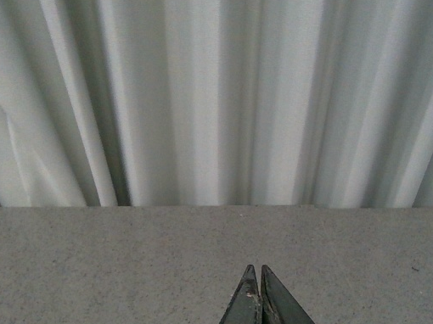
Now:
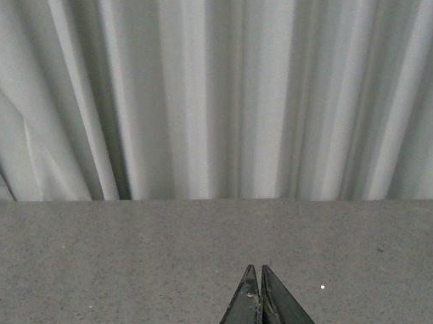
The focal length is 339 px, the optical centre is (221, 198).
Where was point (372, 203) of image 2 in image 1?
[399, 212]
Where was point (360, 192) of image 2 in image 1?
[383, 198]
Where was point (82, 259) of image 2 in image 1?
[76, 279]
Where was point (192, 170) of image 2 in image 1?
[199, 174]
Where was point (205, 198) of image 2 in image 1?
[213, 204]
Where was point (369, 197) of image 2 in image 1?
[395, 204]
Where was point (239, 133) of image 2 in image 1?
[253, 133]
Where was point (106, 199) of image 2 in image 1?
[103, 205]
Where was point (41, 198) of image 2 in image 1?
[28, 204]
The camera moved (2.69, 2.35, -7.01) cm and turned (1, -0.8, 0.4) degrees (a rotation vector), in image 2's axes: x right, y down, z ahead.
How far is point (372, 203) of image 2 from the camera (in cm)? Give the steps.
Match in image 1: (399, 212)
Lens distortion: small
Corrected for the turn = (399, 212) rotated by (-1, 0.8, -0.4) degrees = (405, 217)
Parallax in x = 405 - 372 = 33 px
Pixels from centre = 405 - 221 = 184 px
Depth = (focal length * move right - pixels from centre * move ahead) / parallax = (339 * 2.69 - 184 * (-7.01)) / 33 = (911.91 - (-1289.84)) / 33 = 2201.75 / 33 = 66.7 cm
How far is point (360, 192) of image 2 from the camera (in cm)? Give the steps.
Match in image 1: (383, 198)
Lens distortion: small
Corrected for the turn = (383, 198) rotated by (-1, 0.8, -0.4) degrees = (389, 203)
Parallax in x = 389 - 360 = 29 px
Pixels from centre = 389 - 221 = 168 px
Depth = (focal length * move right - pixels from centre * move ahead) / parallax = (339 * 2.69 - 168 * (-7.01)) / 29 = (911.91 - (-1177.68)) / 29 = 2089.59 / 29 = 72.1 cm
